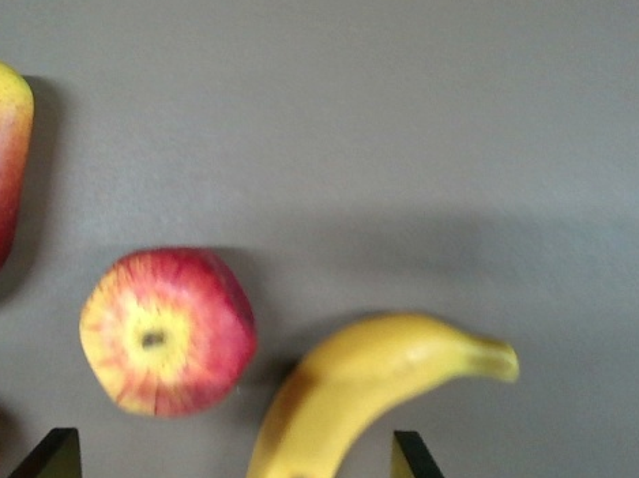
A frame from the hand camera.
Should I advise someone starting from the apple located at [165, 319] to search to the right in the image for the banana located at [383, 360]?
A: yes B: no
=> A
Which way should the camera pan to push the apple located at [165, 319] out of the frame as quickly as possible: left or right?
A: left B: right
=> B
